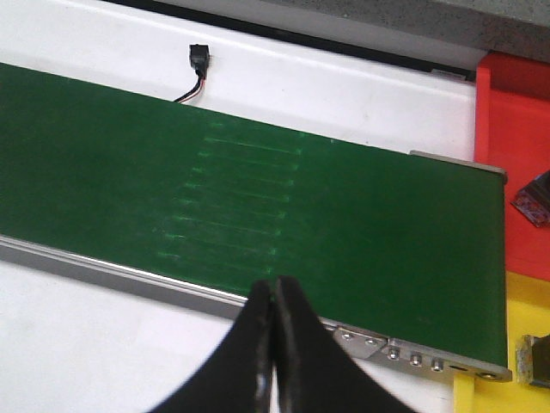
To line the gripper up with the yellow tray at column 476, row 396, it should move fifteen centimetres right and eighteen centimetres down.
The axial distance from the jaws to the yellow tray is fifteen centimetres.
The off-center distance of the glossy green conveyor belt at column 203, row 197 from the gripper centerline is six centimetres left.
